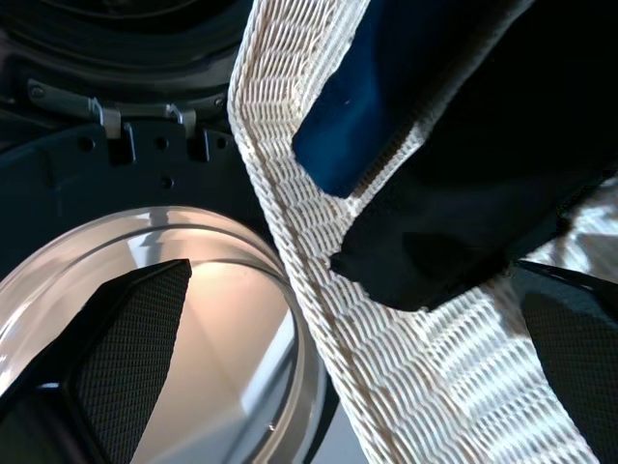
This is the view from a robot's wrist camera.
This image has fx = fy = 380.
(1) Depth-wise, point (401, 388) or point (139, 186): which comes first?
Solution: point (401, 388)
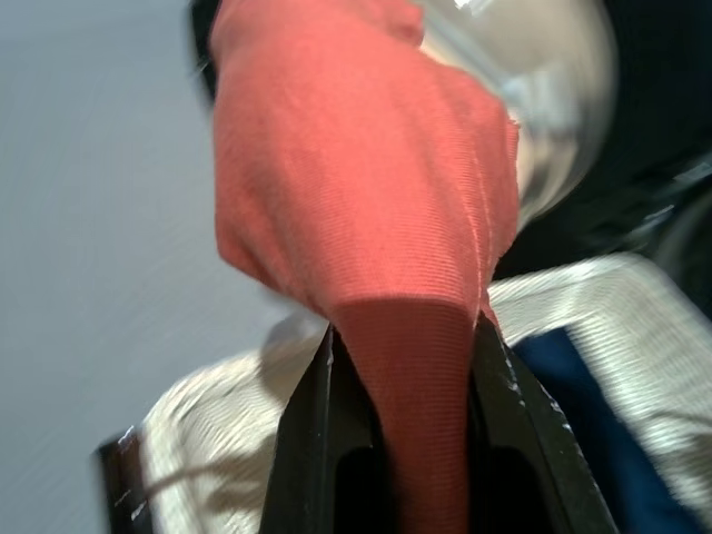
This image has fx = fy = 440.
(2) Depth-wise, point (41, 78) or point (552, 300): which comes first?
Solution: point (552, 300)
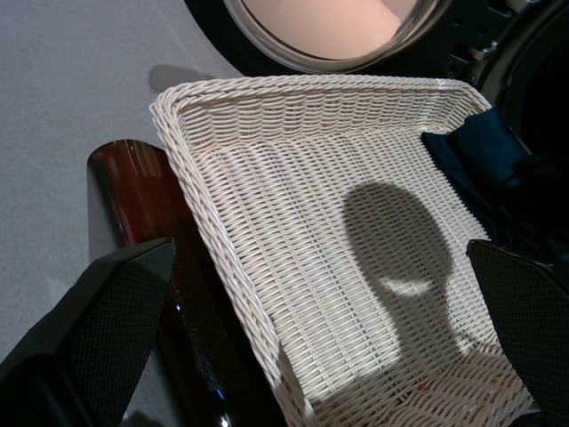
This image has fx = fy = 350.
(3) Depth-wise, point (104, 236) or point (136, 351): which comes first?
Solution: point (136, 351)
